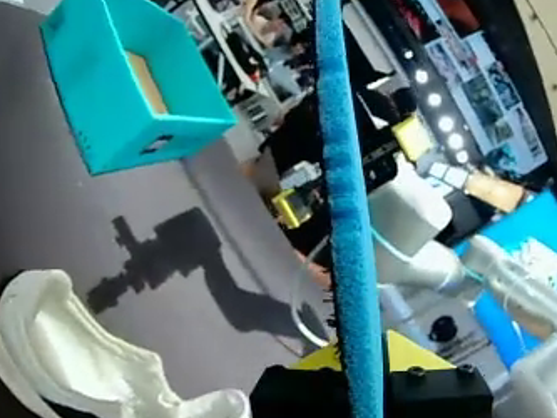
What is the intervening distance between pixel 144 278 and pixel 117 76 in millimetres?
277

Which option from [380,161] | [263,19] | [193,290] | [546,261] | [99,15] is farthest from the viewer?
[263,19]

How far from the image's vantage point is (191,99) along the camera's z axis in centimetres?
79.2

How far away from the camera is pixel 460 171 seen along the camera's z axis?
19.629 feet

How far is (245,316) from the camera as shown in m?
0.66

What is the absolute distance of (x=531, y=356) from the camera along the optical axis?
1.257 feet

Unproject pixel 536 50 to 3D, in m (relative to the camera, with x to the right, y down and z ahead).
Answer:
(3.893, -2.554, 4.061)

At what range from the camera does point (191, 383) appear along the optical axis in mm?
430

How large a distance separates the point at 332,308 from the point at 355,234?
110.4cm

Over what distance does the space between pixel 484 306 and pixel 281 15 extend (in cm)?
336.8

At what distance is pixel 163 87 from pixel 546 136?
651.2 centimetres

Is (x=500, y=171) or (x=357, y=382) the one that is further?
(x=500, y=171)

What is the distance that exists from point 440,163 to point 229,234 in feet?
20.54

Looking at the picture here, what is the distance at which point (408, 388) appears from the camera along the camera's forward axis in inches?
2.77

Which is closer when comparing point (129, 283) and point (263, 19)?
point (129, 283)

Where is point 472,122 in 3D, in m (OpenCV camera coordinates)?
(3.386, -1.557, 5.469)

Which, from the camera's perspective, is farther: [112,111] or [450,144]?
[450,144]

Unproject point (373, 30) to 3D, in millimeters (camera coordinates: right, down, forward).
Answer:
(1593, -3274, 5727)

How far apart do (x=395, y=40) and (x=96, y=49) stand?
626.9 cm

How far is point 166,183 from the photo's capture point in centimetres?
66.2

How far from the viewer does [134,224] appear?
0.52 m

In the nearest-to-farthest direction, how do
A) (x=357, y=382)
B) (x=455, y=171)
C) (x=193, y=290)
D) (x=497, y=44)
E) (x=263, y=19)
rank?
(x=357, y=382), (x=193, y=290), (x=263, y=19), (x=497, y=44), (x=455, y=171)

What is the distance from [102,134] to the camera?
17.90 inches
